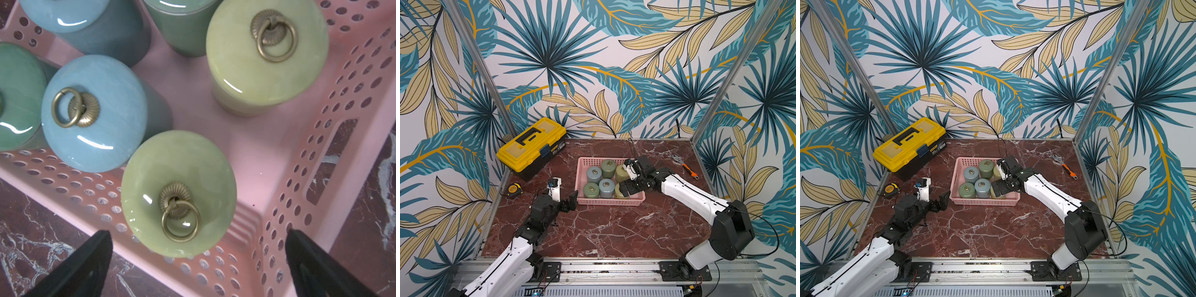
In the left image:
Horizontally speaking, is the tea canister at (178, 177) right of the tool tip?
Nope.
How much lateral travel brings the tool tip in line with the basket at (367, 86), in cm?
Right 12.7 cm.
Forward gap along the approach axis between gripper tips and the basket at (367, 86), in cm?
Approximately 7.9 cm.
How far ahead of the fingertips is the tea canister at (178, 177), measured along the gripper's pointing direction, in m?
Approximately 0.032 m.
